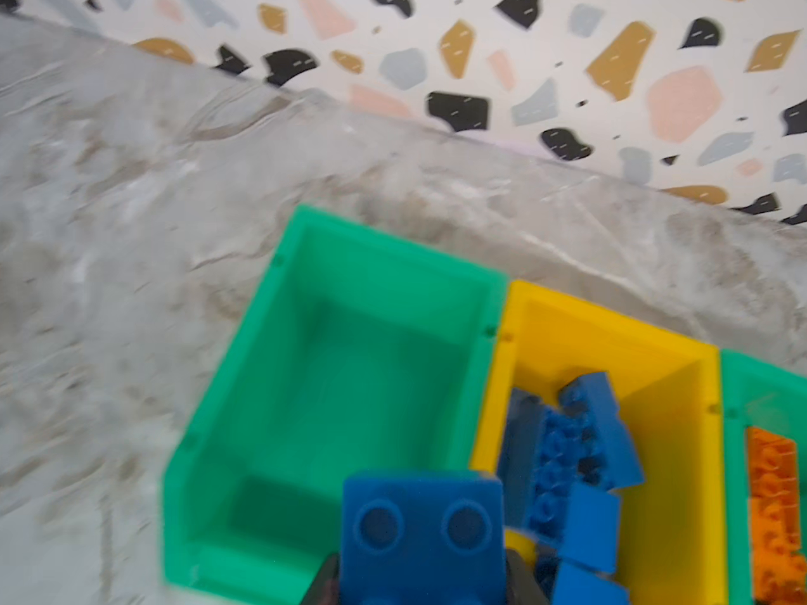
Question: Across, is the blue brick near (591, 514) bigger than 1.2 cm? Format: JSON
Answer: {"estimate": true}

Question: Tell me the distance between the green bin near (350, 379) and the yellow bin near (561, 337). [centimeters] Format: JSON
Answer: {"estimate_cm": 13.4}

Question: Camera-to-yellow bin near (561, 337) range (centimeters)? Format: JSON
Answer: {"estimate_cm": 24.9}

